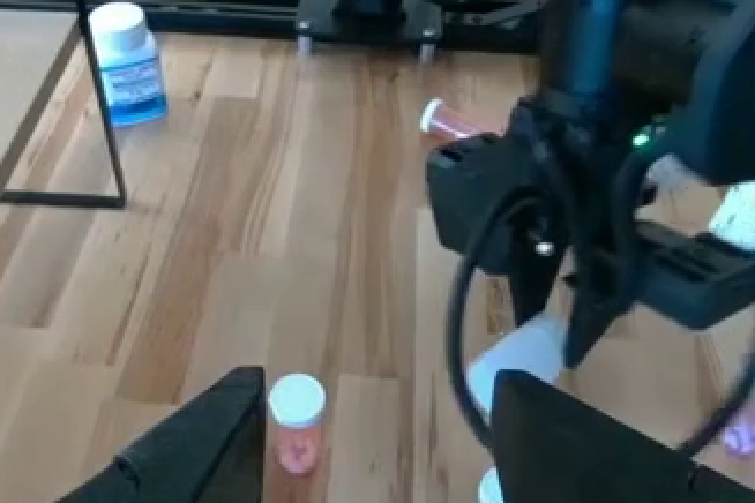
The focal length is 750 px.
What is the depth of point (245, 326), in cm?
45.6
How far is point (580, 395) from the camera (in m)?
0.428
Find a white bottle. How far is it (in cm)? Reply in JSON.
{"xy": [125, 42], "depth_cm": 53.2}
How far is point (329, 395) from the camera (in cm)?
42.5
